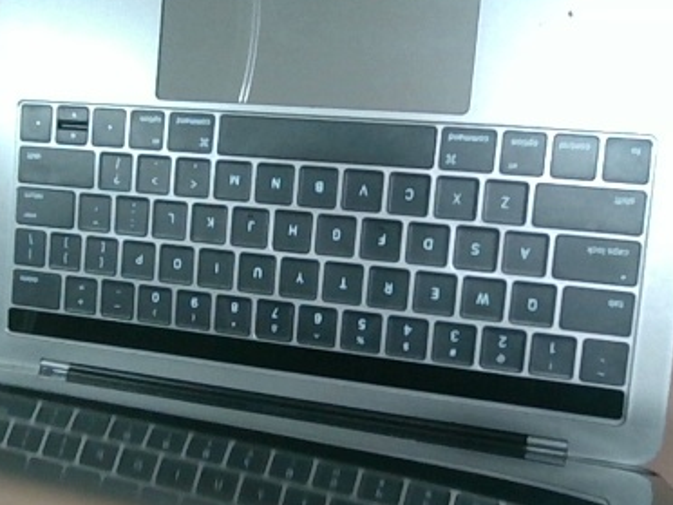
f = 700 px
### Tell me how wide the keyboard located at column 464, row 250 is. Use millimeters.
around 101 mm

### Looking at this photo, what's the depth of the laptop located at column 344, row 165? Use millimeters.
around 276 mm

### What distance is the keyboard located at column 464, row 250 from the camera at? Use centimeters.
around 26.7 cm

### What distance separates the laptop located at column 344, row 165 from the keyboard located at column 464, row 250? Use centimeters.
around 5.8 cm

